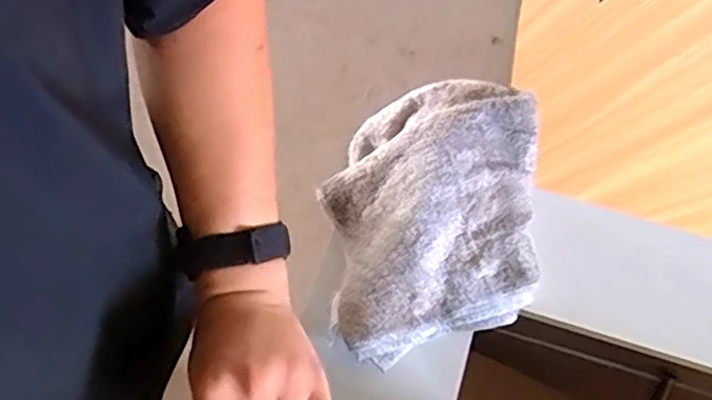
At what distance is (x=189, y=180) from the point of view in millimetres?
421

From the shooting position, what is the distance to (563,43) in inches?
64.05

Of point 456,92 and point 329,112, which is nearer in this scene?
point 456,92

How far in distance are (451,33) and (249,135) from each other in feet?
4.541

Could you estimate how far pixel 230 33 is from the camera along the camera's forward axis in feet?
1.320

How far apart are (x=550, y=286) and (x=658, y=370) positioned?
469 mm

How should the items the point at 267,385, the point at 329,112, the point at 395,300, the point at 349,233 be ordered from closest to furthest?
the point at 267,385 < the point at 395,300 < the point at 349,233 < the point at 329,112

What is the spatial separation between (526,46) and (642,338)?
1293 mm

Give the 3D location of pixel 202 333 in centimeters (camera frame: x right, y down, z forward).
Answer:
(-8.9, 7.8, 38.5)

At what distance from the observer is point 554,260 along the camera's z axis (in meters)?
0.553

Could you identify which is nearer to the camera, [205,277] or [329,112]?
[205,277]

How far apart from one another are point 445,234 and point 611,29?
1.174 meters

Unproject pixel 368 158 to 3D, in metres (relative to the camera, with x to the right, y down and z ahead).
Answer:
(0.011, -0.035, 0.549)

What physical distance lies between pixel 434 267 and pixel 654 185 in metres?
0.830

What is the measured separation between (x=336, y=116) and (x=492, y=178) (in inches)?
45.73

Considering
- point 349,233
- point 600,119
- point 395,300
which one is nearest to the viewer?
point 395,300

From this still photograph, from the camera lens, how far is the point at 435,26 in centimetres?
173.9

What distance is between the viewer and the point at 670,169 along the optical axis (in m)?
1.168

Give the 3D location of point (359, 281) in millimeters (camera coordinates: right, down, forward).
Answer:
(3, 62, 499)

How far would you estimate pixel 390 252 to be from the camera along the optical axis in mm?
500

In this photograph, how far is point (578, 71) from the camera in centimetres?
155.0

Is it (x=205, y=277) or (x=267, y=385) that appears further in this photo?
(x=205, y=277)

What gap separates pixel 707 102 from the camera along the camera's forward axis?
1.175 meters
